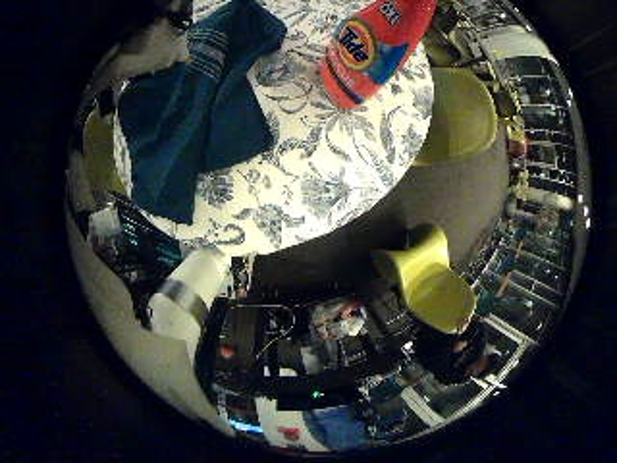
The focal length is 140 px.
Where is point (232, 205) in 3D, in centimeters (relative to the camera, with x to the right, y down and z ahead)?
(-16.0, 2.0, 21.3)

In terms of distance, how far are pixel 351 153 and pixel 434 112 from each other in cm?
60.1

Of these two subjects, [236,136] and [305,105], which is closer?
[236,136]

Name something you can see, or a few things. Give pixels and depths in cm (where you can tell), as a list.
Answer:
- yellow-green chair [429,276]
- round table [338,164]: 25.1 cm
- orange spray bottle [373,47]
- dark teal cloth [199,107]

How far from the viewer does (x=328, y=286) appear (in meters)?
1.23

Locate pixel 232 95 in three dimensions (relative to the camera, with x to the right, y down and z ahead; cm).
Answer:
(-14.1, -14.3, 16.1)

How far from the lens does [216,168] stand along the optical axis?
0.19 metres

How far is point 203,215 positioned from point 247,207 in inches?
3.40

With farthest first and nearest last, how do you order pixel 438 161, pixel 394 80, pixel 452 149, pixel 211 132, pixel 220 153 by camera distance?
pixel 438 161 > pixel 452 149 > pixel 394 80 > pixel 220 153 > pixel 211 132

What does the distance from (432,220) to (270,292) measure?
1.87 metres

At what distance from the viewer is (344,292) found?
127.9 centimetres

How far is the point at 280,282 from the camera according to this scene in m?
1.11

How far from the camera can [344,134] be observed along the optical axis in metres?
0.24

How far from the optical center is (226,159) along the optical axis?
18.9 cm

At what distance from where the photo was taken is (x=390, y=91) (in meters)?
0.26

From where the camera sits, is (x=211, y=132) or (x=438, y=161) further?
(x=438, y=161)

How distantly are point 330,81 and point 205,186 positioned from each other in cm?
26.4

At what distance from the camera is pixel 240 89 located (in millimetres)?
170
